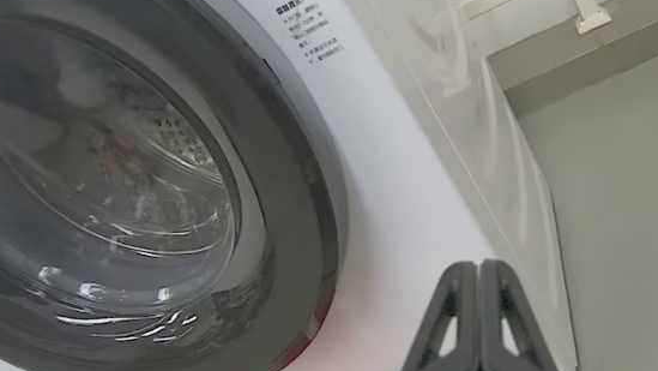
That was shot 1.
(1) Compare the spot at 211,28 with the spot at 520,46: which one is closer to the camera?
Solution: the spot at 211,28
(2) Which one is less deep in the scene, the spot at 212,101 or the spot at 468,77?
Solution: the spot at 212,101
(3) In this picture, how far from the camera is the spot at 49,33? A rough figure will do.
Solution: about 51 cm
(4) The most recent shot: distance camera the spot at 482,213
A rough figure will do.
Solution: about 54 cm
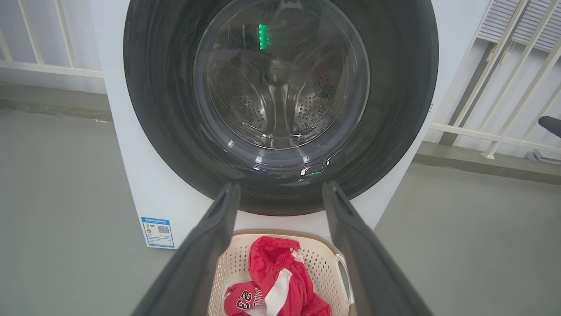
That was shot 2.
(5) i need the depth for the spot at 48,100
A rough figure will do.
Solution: about 119 cm
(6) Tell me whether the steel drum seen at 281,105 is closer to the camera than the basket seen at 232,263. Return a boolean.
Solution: true
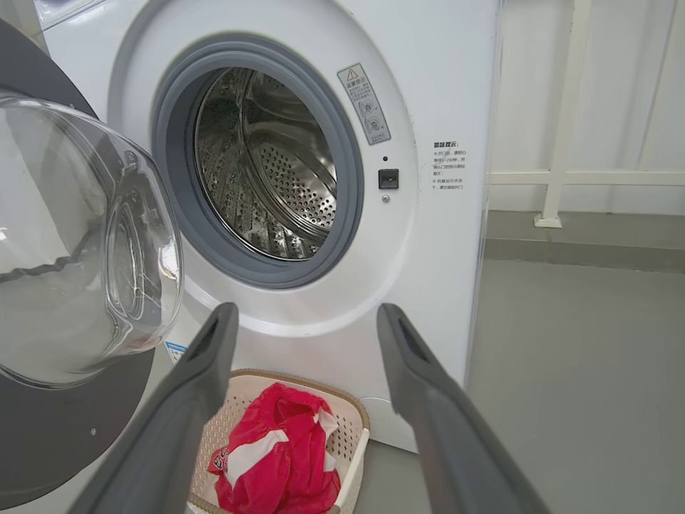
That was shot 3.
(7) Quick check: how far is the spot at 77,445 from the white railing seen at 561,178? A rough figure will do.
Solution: about 140 cm
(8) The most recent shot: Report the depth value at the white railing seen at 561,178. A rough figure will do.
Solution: about 122 cm
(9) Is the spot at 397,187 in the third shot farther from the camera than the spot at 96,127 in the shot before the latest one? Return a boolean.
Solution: false
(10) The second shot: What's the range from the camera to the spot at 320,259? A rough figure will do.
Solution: about 56 cm
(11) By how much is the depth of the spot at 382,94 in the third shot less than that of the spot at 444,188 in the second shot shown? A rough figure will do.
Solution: 85 cm
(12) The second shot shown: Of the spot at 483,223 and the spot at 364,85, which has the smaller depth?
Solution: the spot at 364,85
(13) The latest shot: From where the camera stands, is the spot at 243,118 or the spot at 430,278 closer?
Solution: the spot at 430,278
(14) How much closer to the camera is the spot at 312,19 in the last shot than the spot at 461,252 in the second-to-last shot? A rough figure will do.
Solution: 43 cm
